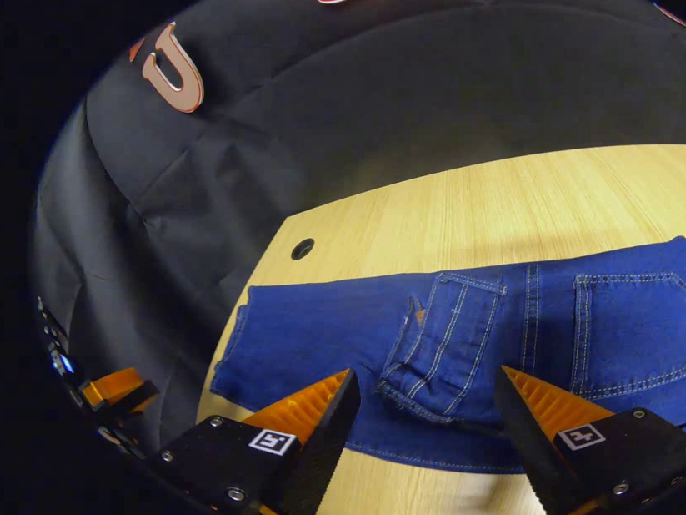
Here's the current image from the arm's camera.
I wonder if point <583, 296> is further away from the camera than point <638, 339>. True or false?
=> true
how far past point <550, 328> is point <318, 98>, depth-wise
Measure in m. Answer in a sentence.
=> Point <318, 98> is farther from the camera than point <550, 328> by 0.205 metres.
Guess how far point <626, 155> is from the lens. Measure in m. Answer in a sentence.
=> The camera sees point <626, 155> at a depth of 0.202 metres.
